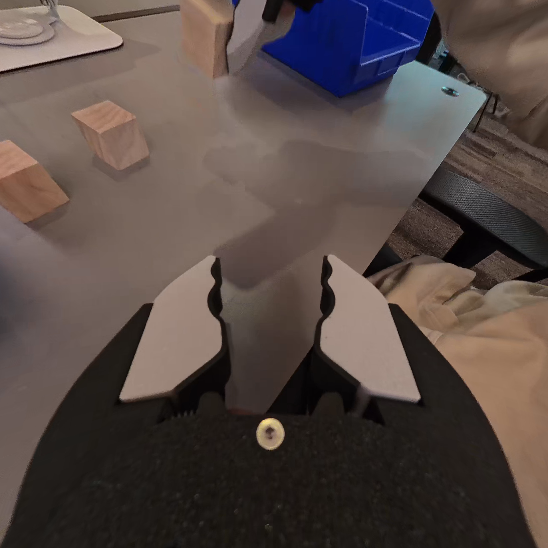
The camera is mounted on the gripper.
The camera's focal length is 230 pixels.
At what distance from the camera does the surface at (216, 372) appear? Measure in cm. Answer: Approx. 7 cm
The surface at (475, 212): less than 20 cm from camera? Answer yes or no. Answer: No
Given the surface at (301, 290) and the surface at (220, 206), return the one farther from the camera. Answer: The surface at (220, 206)
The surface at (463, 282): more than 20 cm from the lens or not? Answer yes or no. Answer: Yes
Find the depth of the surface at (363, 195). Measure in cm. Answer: Approx. 27 cm
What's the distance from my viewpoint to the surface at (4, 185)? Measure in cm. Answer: Approx. 17 cm
